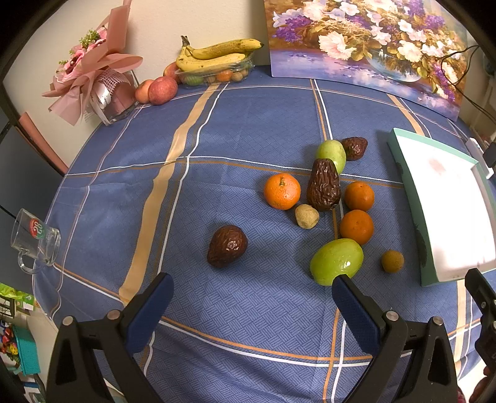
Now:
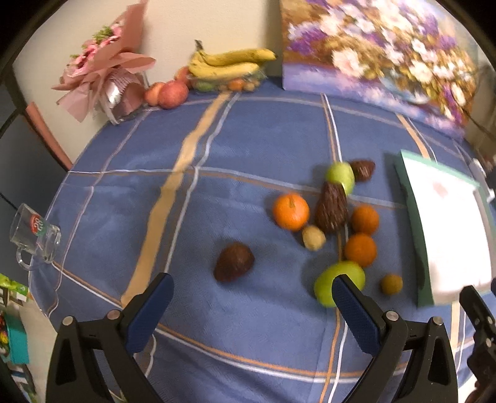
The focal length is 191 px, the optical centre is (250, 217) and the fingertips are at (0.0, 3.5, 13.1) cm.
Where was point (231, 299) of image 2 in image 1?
[226, 284]
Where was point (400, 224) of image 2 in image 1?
[397, 200]
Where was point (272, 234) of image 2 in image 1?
[264, 215]
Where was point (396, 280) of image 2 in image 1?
[396, 258]
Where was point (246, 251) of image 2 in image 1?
[239, 234]
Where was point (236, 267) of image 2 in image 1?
[230, 250]
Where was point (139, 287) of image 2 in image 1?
[136, 279]
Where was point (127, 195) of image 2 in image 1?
[122, 190]
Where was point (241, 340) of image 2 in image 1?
[238, 325]
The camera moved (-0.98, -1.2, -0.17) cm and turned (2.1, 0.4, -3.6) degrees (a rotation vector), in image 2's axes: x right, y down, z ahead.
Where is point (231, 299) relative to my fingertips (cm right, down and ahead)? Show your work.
In image 1: (226, 284)
Lens distortion: small
Without the rotation = (226, 284) rotated by (-2.1, -0.4, 3.6) degrees = (220, 290)
Shift in x = 220 - 231 = -11 px
Pixels from centre = 220 - 250 = -30 px
Depth = (focal length * move right - pixels from centre * move ahead) / shift = (191 * (-0.98) - (-30) * (-0.17)) / (-11) = (-187.18 - 5.1) / (-11) = -192.28 / (-11) = 17.5 cm
Right of the camera ~ -1.9 cm
Down from the camera ~ 8.1 cm
From the fingertips = (right, down, depth) - fingertips = (-1.9, 8.1, 17.5) - (0.0, 3.5, 13.1) = (-1.9, 4.6, 4.4) cm
Between the fingers? no
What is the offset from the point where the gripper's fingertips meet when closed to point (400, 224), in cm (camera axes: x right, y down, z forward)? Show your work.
In image 1: (397, 200)
Lens distortion: too large to triangulate
Estimated depth ~ 19.6 cm
Right of the camera ~ 19.9 cm
Down from the camera ~ 0.9 cm
From the fingertips = (right, down, depth) - fingertips = (19.9, 0.9, 19.6) - (0.0, 3.5, 13.1) = (19.9, -2.6, 6.5) cm
Between the fingers? no
